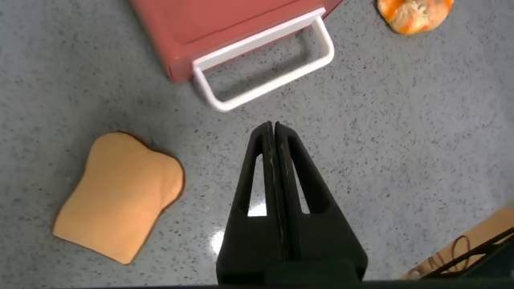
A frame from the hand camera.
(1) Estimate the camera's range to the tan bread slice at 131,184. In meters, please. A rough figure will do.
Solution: 0.25 m
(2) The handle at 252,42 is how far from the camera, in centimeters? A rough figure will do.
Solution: 25 cm
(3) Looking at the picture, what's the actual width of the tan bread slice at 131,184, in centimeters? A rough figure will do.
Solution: 8 cm
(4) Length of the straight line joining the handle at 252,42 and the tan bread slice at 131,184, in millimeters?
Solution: 181 mm
